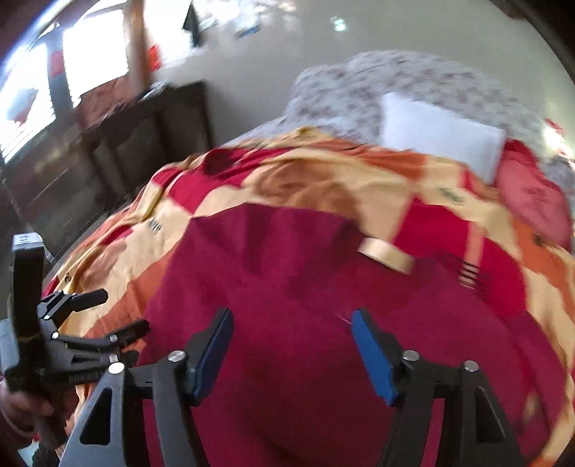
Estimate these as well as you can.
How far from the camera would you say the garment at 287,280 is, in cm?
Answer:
Approximately 21.3 centimeters.
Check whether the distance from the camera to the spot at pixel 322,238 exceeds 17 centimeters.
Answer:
yes
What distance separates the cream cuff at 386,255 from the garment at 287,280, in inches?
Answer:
Around 4.1 inches, point to point.
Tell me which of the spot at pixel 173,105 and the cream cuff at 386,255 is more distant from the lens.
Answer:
The more distant is the spot at pixel 173,105.
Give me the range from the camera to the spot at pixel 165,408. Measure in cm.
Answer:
About 4.5 centimeters from the camera.
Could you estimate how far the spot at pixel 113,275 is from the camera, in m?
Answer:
I'd say 0.267 meters.
